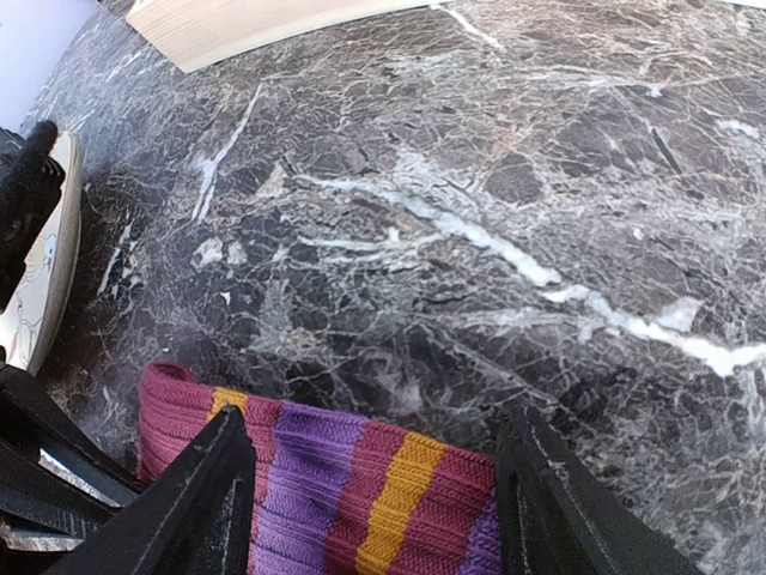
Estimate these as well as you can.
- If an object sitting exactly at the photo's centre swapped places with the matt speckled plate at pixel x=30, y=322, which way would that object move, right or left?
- left
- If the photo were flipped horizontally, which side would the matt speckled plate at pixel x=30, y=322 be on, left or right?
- right
